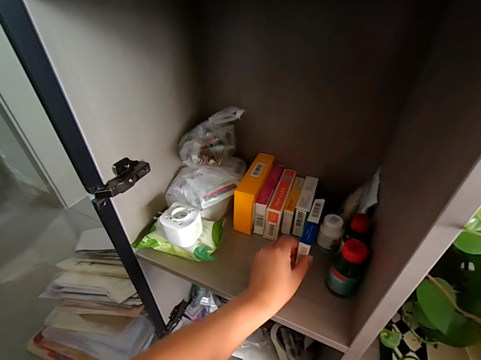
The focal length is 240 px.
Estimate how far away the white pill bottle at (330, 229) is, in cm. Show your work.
Edges: (335, 214), (325, 249)
Physical size ≈ 6.4 cm
Size in pixels = √((335 − 325)² + (249 − 214)²) = 36 px
Distance from the camera = focal length × physical size / size in pixels = 240 × 6.4 / 36 = 42.7 cm
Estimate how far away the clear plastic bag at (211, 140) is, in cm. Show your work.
Edges: (180, 157), (244, 110)
Physical size ≈ 14.7 cm
Size in pixels = √((244 − 180)² + (157 − 110)²) = 79 px
Distance from the camera = focal length × physical size / size in pixels = 240 × 14.7 / 79 = 44.7 cm
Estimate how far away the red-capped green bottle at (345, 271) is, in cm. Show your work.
Edges: (359, 240), (335, 294)
Physical size ≈ 8.7 cm
Size in pixels = √((359 − 335)² + (294 − 240)²) = 59 px
Distance from the camera = focal length × physical size / size in pixels = 240 × 8.7 / 59 = 35.4 cm
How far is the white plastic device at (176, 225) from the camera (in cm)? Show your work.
Edges: (179, 202), (179, 247)
Physical size ≈ 7.4 cm
Size in pixels = 247 − 202 = 45 px
Distance from the camera = focal length × physical size / size in pixels = 240 × 7.4 / 45 = 39.5 cm
